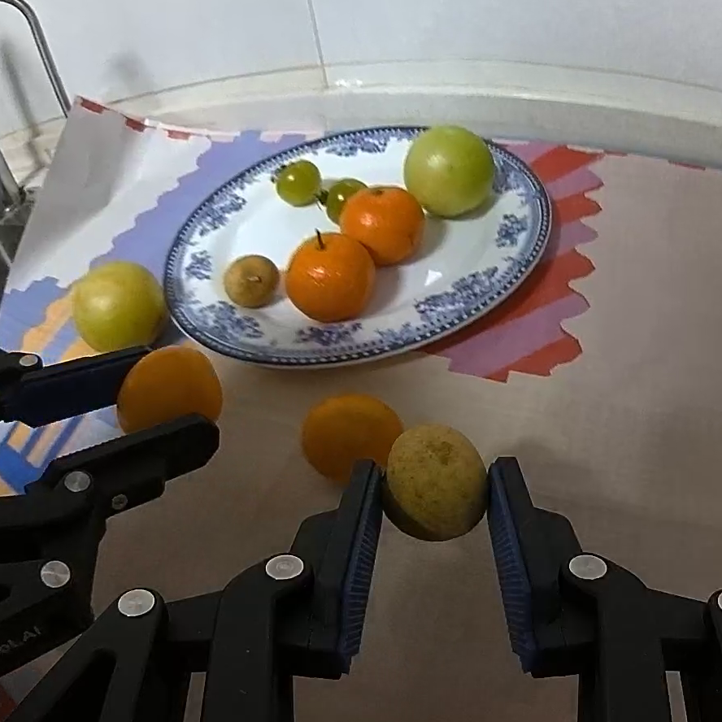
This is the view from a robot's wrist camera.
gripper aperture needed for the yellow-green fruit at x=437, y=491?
22 millimeters

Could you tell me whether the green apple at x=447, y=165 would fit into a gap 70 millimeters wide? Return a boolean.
true

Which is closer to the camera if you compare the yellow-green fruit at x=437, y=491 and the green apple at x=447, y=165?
the yellow-green fruit

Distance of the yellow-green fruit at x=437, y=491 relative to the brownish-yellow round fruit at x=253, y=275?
159 millimeters

